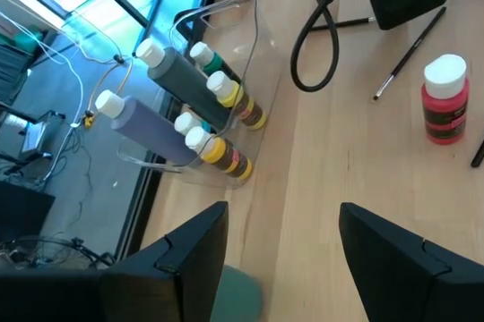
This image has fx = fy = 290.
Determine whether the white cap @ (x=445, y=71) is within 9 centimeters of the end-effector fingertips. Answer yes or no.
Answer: no
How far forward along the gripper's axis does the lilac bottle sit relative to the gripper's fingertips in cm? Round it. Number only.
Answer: 26
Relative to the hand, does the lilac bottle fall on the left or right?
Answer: left
